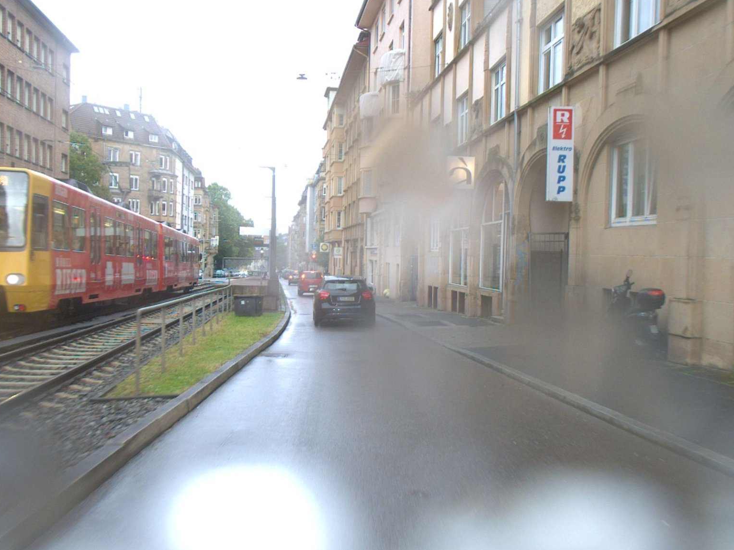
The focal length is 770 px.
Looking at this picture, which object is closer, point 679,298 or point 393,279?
point 679,298

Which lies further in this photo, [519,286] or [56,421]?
[519,286]

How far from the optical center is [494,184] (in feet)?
78.1

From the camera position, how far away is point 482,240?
2494 centimetres

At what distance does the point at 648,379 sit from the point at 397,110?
33.5 meters

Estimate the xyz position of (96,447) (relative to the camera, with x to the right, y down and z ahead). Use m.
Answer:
(-2.19, 1.34, 6.23)

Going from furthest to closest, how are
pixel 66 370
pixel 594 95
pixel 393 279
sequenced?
pixel 393 279 → pixel 594 95 → pixel 66 370

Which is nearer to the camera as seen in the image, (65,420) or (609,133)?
(65,420)

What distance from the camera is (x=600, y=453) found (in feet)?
22.8

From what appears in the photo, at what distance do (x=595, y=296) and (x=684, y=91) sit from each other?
462cm

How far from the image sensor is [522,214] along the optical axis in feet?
67.5

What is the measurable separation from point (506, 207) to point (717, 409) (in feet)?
47.1

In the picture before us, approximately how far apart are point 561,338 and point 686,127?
5700mm

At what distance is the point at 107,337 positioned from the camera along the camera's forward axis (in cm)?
1833

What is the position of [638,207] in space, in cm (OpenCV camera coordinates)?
(513, -121, 1475)

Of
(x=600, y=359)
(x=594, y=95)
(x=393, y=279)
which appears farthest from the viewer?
(x=393, y=279)

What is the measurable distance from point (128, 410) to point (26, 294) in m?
9.89

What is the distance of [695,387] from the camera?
9916mm

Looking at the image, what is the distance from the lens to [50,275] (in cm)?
1757

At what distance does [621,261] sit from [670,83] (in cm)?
330

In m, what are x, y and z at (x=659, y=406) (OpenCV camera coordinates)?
(3.28, 1.41, 8.78)

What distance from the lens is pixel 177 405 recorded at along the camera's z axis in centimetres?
805

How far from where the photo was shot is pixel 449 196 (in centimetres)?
2874
